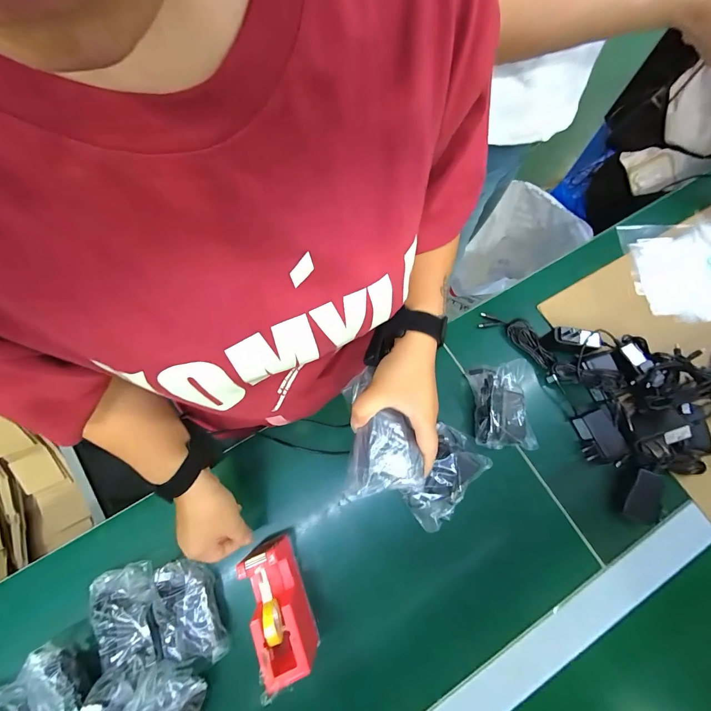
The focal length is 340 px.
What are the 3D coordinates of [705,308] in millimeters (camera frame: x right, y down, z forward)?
(607, -81, 583)

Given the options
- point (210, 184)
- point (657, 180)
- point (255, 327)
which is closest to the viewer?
point (210, 184)

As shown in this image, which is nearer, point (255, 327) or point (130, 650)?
point (255, 327)

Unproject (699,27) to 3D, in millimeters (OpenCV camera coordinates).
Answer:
(302, -289, 296)

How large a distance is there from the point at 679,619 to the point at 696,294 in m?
0.983

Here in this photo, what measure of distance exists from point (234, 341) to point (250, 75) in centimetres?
13.1

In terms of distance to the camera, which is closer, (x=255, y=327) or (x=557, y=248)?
(x=255, y=327)

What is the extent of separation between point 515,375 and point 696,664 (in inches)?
42.52

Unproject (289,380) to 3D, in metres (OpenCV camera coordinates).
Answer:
(-0.061, 0.023, 0.310)

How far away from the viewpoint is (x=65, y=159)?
5.19 inches

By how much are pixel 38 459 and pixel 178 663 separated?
1.858 ft

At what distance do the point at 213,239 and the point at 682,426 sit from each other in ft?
1.933

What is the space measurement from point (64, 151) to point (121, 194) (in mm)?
21

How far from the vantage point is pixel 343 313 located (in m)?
0.229

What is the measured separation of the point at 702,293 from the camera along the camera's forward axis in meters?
0.593

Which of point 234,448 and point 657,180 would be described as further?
point 657,180

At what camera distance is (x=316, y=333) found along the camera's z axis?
9.06 inches

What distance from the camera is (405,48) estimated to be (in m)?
0.169

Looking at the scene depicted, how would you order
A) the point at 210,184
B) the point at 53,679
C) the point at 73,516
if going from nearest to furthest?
the point at 210,184, the point at 53,679, the point at 73,516

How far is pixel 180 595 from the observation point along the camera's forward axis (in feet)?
1.341

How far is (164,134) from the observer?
0.445 feet

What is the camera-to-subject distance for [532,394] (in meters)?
0.556

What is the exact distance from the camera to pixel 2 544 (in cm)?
68.1
